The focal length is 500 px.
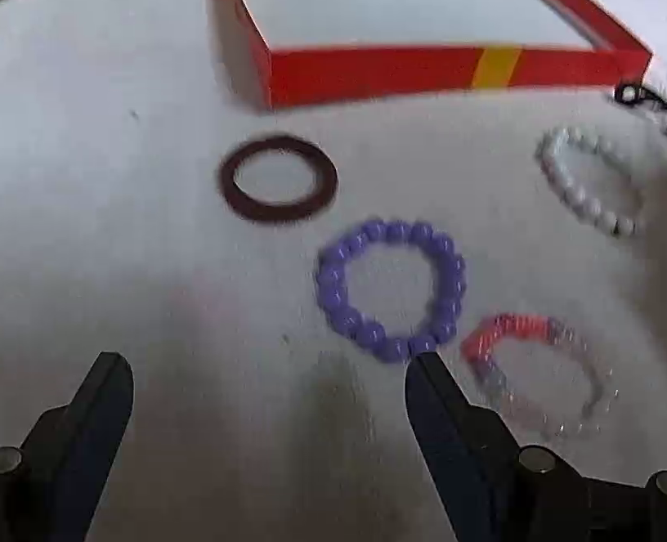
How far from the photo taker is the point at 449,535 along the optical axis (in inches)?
5.30

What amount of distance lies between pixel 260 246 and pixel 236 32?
0.175 m

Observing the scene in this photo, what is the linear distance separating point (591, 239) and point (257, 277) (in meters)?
0.145

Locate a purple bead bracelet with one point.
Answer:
[336, 293]

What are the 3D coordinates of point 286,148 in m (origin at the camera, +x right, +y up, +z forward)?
(-0.021, 0.055, 0.221)

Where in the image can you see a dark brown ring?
[234,182]

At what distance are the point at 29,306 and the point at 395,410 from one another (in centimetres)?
13.6

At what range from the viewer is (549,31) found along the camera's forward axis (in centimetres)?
32.0

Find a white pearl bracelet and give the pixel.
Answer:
(561, 170)

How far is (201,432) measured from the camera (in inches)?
5.77

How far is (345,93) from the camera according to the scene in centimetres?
24.0

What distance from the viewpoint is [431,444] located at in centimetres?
10.2

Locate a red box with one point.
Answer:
[389, 72]

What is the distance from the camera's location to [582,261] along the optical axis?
0.196 metres

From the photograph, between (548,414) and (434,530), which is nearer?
(434,530)

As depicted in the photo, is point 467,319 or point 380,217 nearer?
point 467,319

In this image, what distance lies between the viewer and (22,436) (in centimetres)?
13.5

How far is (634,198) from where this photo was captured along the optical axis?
221mm

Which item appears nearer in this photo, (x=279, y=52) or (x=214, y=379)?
(x=214, y=379)

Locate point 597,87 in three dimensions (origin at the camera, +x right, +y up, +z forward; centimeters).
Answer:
(17.7, 11.3, 28.0)
